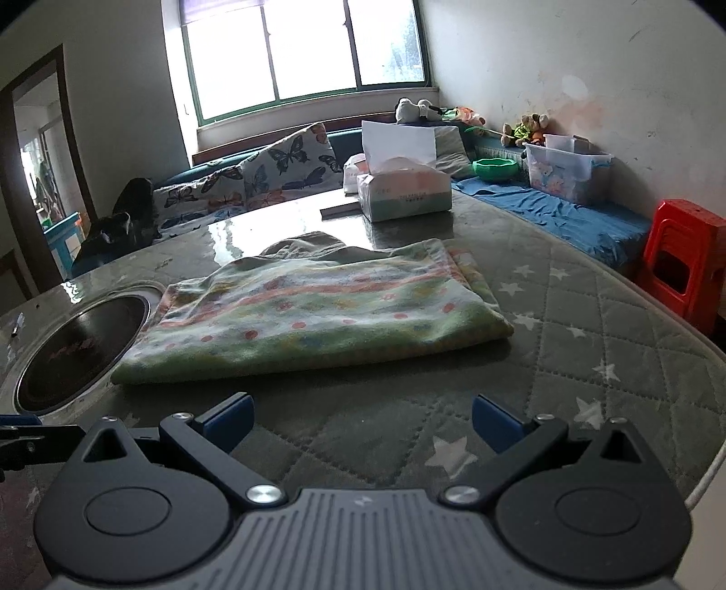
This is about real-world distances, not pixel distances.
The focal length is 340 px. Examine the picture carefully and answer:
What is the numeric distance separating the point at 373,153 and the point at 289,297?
0.29 metres

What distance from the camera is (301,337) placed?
0.22 metres

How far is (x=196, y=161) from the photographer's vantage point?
199.1 centimetres

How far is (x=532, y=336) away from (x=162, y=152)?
7.583 feet

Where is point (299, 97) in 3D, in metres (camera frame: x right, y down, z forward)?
(-0.535, -1.833, 2.399)

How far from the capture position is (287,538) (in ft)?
0.14

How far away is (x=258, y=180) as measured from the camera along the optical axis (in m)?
1.78

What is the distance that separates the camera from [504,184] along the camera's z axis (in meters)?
1.60

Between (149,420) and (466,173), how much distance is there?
202.1 cm

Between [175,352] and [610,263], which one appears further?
[610,263]

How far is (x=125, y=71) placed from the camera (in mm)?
1318

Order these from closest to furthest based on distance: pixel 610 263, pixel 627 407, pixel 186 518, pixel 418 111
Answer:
pixel 186 518
pixel 627 407
pixel 610 263
pixel 418 111

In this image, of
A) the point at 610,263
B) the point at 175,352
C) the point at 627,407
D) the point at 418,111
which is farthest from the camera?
the point at 418,111

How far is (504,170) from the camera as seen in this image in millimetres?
1626

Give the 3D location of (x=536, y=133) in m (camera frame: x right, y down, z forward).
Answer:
(1.008, -1.050, 1.560)

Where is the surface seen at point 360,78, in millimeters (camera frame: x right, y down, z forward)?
(-21, -2049, 2412)

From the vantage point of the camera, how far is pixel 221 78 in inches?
83.85

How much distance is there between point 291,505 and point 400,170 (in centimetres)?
45.5

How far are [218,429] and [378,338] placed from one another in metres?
0.13

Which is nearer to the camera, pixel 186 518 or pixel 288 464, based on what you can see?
pixel 186 518

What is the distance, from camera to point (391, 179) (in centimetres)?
42.9

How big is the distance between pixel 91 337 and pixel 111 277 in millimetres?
225

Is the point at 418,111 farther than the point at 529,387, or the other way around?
the point at 418,111
